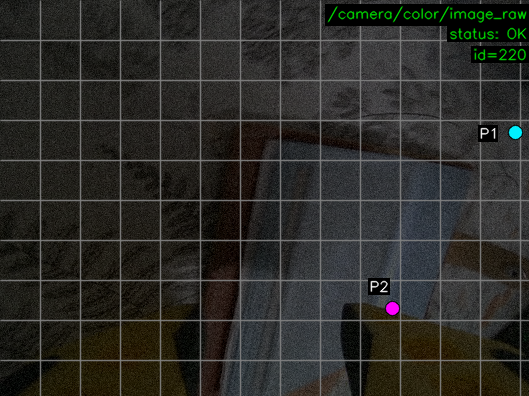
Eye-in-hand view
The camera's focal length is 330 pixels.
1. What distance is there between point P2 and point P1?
159 mm
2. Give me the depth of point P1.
220 mm
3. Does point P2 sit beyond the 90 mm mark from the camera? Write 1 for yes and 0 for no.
1
